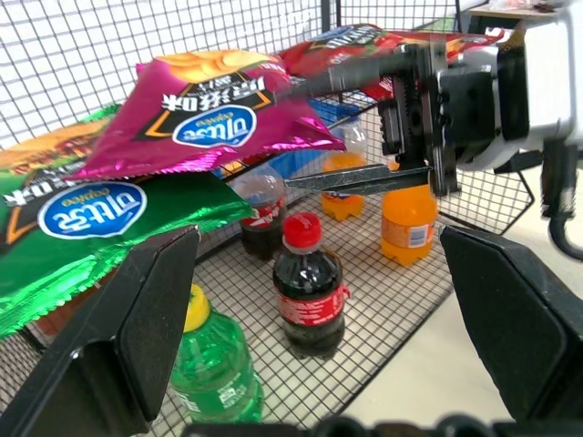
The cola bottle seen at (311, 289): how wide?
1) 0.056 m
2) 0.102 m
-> 1)
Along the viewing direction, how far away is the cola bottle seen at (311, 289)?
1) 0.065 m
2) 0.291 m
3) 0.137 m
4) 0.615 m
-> 2)
